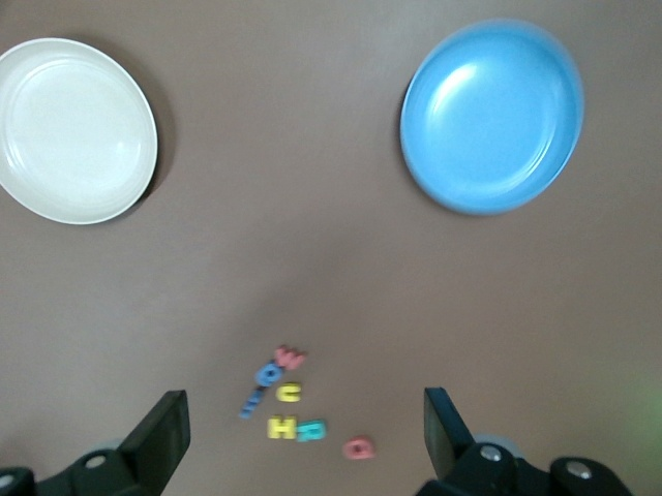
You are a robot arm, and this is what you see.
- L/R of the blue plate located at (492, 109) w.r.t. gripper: right
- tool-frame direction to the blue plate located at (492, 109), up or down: up
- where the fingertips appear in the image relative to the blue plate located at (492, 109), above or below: below
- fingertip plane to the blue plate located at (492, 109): 12 in
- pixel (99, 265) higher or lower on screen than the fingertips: higher
